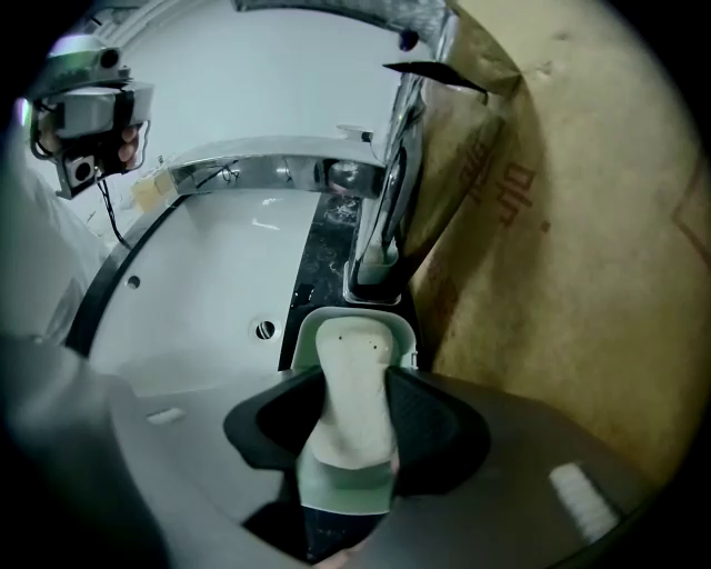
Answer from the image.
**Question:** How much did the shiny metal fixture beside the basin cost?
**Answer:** I can't tell its cost from the photo.

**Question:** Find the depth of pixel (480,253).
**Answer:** About 2.8 inches.

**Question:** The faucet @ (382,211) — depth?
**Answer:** About 3.2 inches.

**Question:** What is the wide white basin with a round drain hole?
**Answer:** It is a sink.

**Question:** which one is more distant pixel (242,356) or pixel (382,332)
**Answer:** Pixel (242,356).

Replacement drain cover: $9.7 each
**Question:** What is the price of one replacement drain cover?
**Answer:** $9.7

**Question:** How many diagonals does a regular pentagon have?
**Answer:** A regular pentagon has five diagonals.

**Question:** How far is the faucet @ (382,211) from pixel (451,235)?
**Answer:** About 2.0 inches.

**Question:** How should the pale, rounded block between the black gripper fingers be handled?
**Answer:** Grip it gently but securely and lift it slowly, since its smooth surface could slip.

